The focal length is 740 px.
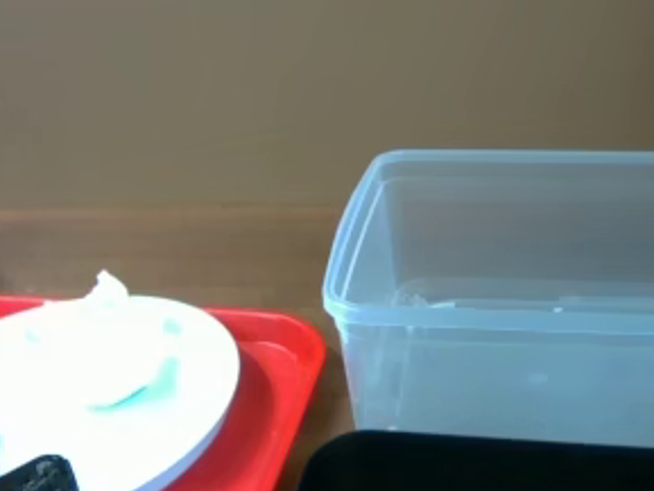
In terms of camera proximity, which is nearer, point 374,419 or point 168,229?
point 374,419

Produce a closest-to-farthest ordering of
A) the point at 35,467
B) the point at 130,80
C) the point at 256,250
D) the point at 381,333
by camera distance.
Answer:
the point at 35,467 < the point at 381,333 < the point at 256,250 < the point at 130,80

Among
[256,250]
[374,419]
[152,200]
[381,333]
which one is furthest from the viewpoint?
[152,200]

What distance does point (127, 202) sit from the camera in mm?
671

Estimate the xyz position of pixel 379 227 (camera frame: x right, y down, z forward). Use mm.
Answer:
(30, -10, 410)

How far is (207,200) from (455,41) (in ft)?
0.834

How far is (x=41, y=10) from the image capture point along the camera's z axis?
600 mm

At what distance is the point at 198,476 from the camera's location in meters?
0.363

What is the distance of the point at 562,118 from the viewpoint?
0.575 m

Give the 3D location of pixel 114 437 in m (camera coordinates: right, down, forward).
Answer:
(-0.104, 0.096, 0.386)

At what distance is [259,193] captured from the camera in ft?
2.128

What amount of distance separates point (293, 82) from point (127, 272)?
0.194 meters

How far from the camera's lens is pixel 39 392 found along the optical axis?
1.404ft

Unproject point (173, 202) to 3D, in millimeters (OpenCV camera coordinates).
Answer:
(-131, -38, 665)

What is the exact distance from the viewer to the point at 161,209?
0.656 meters

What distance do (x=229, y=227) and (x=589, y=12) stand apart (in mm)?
332

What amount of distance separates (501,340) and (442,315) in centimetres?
2.5

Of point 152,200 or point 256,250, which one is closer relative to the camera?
point 256,250

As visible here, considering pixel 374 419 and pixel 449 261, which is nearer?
pixel 374 419

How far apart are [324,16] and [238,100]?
3.94 inches

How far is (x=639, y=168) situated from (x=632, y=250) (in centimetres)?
6.1

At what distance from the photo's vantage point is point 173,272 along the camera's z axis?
0.554 meters

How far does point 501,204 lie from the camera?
0.438m
